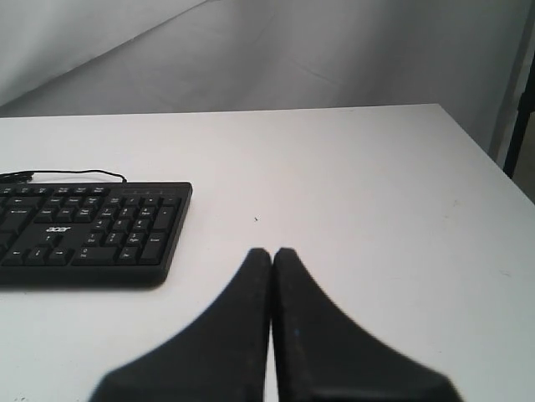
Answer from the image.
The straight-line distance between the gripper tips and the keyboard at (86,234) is 321 mm.
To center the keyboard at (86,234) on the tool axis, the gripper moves 169 mm left and 108 mm down.
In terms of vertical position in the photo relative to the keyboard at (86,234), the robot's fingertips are further down.
